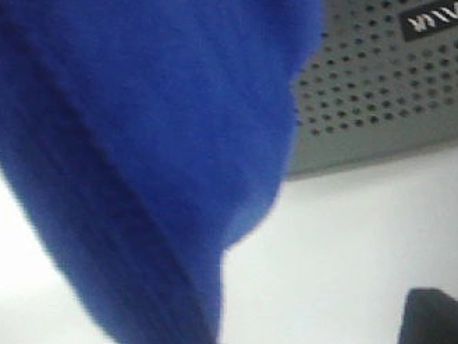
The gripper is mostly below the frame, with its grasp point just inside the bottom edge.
Q1. How far should I advance the hand so its fingertips are level with the grey basket @ column 455, row 36, in millimetres? Number only.
A1. 287

